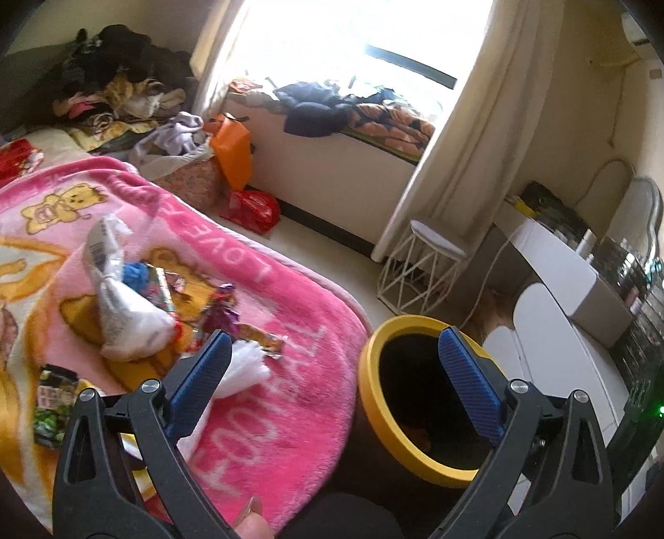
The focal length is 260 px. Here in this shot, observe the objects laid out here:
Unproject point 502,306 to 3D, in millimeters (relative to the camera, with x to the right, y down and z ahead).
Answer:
(823, 183, 1041)

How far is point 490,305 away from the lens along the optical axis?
3.477 ft

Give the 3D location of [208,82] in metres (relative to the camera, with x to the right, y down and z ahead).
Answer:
(-0.799, -1.207, 1.199)

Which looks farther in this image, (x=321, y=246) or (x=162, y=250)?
(x=321, y=246)

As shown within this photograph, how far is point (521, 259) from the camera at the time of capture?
3.952 ft

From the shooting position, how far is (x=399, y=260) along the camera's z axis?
4.052 ft

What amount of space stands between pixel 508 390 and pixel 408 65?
7.495 ft

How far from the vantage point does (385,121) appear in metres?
1.227

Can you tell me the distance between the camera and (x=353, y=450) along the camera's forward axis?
0.224m

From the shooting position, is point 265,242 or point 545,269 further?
point 265,242

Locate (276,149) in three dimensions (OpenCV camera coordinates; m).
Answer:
(-0.342, -0.747, 1.457)

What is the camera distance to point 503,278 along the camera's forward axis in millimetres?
1279

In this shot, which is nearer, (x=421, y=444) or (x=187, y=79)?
(x=421, y=444)

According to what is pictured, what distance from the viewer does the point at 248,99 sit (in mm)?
1358

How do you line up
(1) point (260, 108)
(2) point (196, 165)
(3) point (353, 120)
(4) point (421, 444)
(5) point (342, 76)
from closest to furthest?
(4) point (421, 444) → (2) point (196, 165) → (3) point (353, 120) → (1) point (260, 108) → (5) point (342, 76)

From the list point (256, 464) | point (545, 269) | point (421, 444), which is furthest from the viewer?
point (545, 269)

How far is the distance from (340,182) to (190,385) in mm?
1484

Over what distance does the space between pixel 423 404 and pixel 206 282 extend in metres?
0.419

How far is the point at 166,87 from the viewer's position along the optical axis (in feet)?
3.480

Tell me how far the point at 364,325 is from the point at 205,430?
28.7 centimetres

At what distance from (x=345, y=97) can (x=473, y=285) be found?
1.327 m

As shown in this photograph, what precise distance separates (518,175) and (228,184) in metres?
1.675

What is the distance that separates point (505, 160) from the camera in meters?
1.022
